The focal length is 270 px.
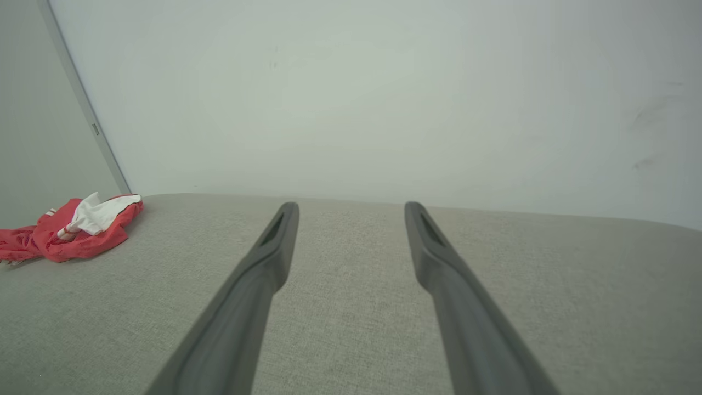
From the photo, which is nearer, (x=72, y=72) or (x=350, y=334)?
(x=350, y=334)

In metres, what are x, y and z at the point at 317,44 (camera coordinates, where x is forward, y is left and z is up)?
(0.577, 0.069, 0.323)

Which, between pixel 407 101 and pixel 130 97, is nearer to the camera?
pixel 407 101

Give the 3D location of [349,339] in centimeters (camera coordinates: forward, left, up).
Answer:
(23.2, 0.1, -12.7)

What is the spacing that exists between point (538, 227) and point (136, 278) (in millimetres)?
534

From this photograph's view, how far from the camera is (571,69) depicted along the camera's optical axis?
46.1 cm

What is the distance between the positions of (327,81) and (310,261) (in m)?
0.433

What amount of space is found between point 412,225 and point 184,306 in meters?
0.296

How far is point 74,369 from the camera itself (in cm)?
23.0

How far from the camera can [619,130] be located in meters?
0.475

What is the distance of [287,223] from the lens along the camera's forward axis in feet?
0.315

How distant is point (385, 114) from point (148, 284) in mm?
514

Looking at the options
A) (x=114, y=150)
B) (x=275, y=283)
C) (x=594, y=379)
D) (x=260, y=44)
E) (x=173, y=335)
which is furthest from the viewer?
(x=114, y=150)

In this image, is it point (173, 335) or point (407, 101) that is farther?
point (407, 101)

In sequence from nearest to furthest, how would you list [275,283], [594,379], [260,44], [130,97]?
[275,283] → [594,379] → [260,44] → [130,97]

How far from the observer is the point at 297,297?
0.280 m

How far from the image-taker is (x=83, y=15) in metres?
0.719

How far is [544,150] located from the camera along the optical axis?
53.0 cm

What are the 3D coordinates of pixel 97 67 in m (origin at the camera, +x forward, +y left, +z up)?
(0.786, 0.775, 0.389)

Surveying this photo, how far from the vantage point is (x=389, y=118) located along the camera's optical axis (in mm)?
596

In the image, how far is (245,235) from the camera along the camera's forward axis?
0.400 metres

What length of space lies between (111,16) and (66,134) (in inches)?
15.51

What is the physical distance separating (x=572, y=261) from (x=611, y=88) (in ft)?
1.232
